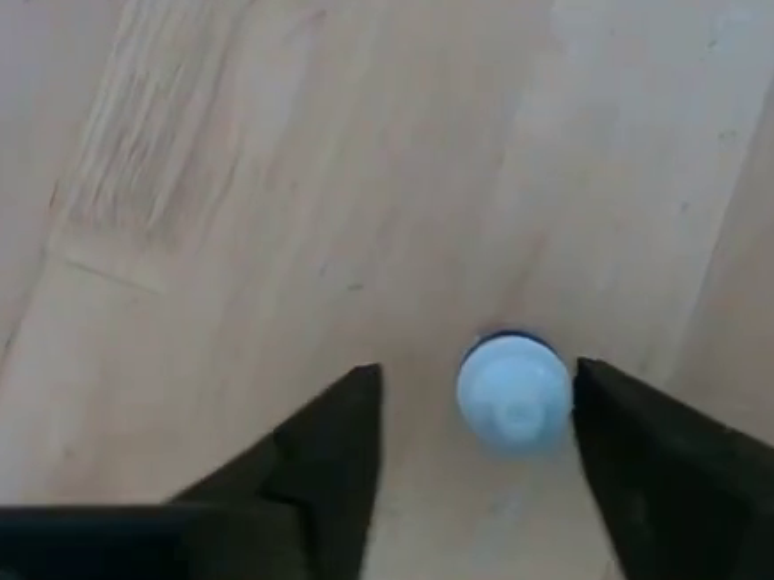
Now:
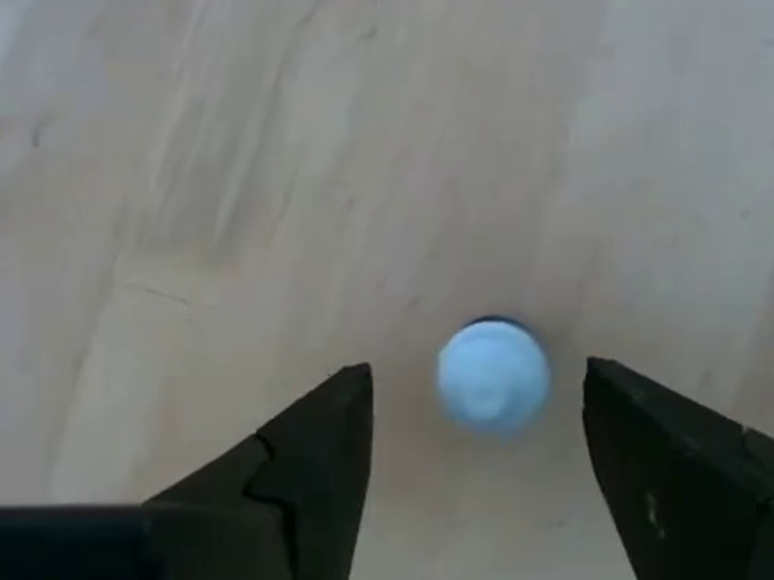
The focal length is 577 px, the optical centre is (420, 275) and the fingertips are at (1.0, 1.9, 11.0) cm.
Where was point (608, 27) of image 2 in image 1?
[555, 21]
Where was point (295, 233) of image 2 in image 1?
[237, 217]
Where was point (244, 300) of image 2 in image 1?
[183, 284]
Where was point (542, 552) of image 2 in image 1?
[482, 540]
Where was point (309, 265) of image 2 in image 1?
[251, 250]
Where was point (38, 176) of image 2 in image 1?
out of view
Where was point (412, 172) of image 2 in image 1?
[356, 160]
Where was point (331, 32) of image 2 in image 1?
[276, 15]
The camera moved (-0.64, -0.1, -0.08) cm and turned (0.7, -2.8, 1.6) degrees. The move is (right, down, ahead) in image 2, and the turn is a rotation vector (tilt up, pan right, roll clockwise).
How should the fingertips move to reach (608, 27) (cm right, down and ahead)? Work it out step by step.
Match in image 1: (555, 21)
Lens distortion: small
With the camera's turn undone = (555, 21) rotated by (-0.7, 2.8, -1.6) degrees = (577, 22)
Parallax in x = 577 - 608 = -31 px
Pixels from centre = 577 - 420 = 157 px
Depth = (focal length · move right - pixels from centre · move ahead) / parallax = (577 · (-0.64) - 157 · (-0.08)) / (-31) = (-369.28 - (-12.56)) / (-31) = -356.72 / (-31) = 11.5 cm
Right of the camera = (x - centre x) · depth / focal length = (608 - 420) · 11.5 / 577 = 3.7 cm
Down from the camera = (y - centre y) · depth / focal length = (27 - 275) · 11.5 / 577 = -4.9 cm
Offset = (right, down, depth) - fingertips = (3.7, -4.9, 11.5) - (1.0, 1.9, 11.0) = (2.7, -6.8, 0.5) cm
Between the fingers? no
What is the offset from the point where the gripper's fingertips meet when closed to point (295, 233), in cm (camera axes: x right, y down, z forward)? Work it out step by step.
Match in image 1: (237, 217)
Lens distortion: small
With the camera's turn undone = (237, 217) rotated by (-0.7, 2.8, -1.6) degrees = (266, 230)
Parallax in x = 266 - 295 = -29 px
Pixels from centre = 266 - 420 = -154 px
Depth = (focal length · move right - pixels from centre · move ahead) / parallax = (577 · (-0.64) - (-154) · (-0.08)) / (-29) = (-369.28 - 12.32) / (-29) = -381.6 / (-29) = 13.2 cm
Right of the camera = (x - centre x) · depth / focal length = (295 - 420) · 13.2 / 577 = -2.9 cm
Down from the camera = (y - centre y) · depth / focal length = (233 - 275) · 13.2 / 577 = -1.0 cm
Offset = (right, down, depth) - fingertips = (-2.9, -1.0, 13.2) - (1.0, 1.9, 11.0) = (-3.9, -2.9, 2.2) cm
Between the fingers? no
